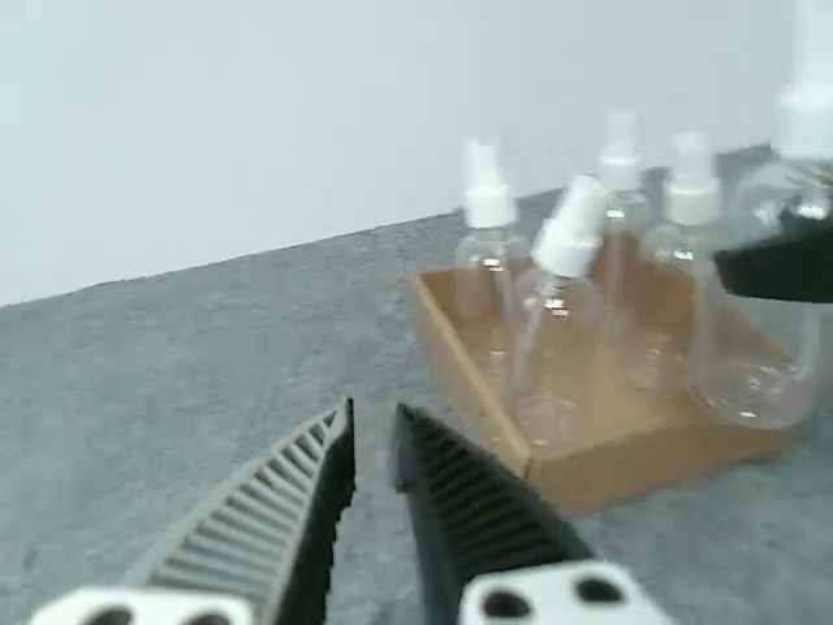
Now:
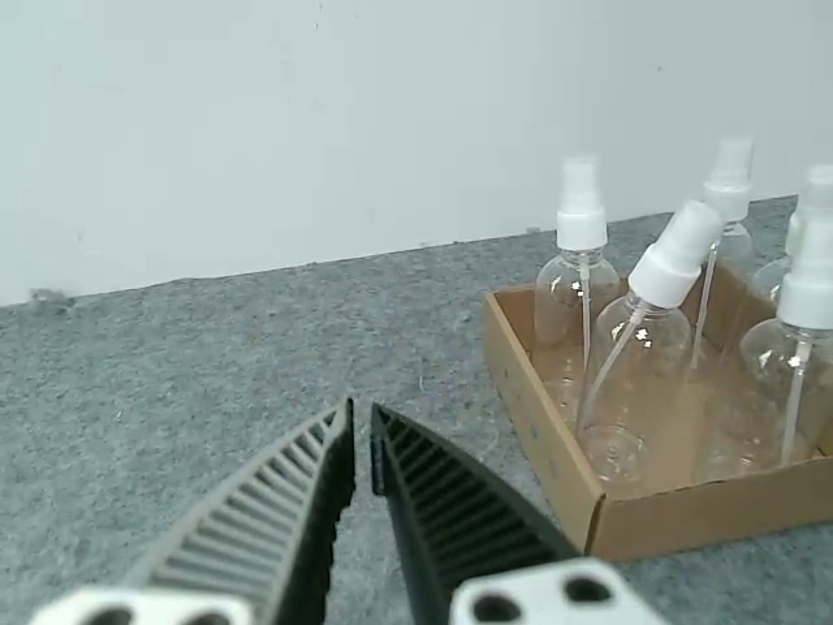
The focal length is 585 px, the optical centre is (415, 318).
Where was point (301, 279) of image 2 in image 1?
[230, 277]
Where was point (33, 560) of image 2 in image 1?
out of view
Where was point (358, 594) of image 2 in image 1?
hidden
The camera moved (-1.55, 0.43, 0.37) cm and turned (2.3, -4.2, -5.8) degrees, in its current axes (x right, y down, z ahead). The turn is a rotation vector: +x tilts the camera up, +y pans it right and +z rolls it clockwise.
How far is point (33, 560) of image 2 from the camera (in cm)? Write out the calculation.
In image 1: out of view, so can't triangulate
Estimated depth: about 25.9 cm
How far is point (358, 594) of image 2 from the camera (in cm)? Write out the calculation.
In image 1: hidden, so can't triangulate
Estimated depth: about 23.9 cm
